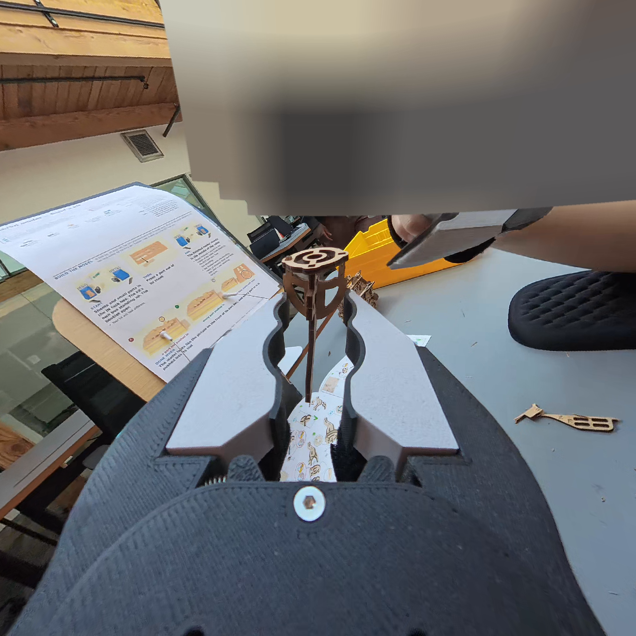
The distance separating the surface at (52, 552) and the surface at (72, 287) is roughly 112.1 inches.
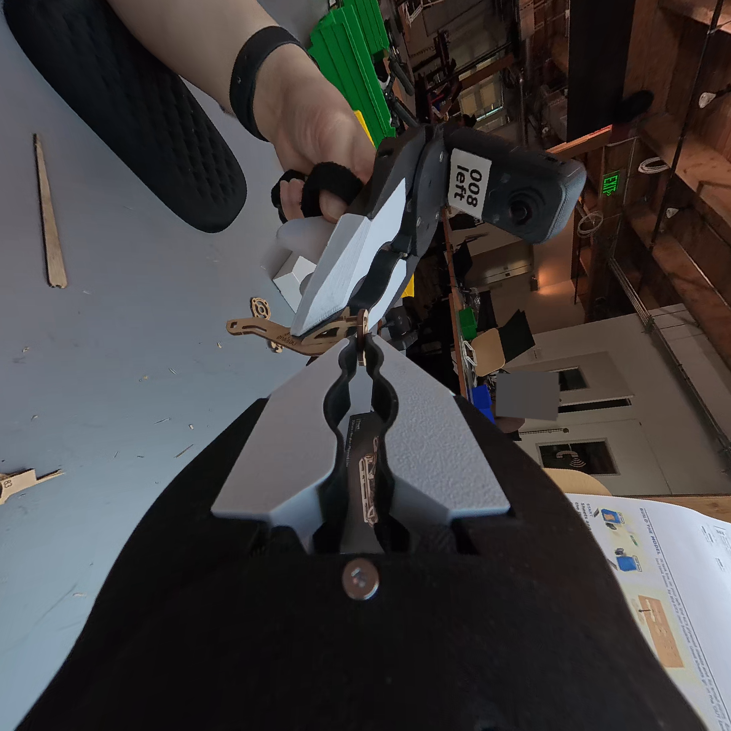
The distance separating the surface at (459, 190) and the surface at (578, 388) is roughly 205.1 inches.
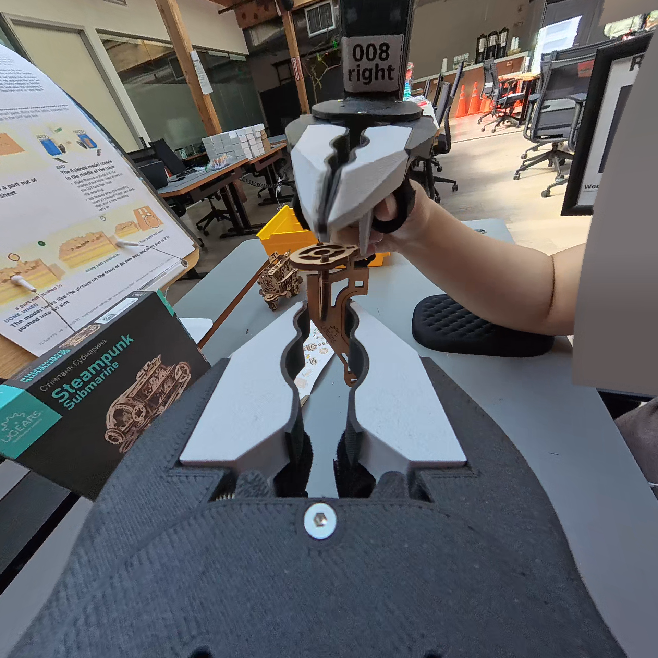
The distance separating the surface at (526, 15) and the surface at (66, 592) is roughly 321.2 inches.
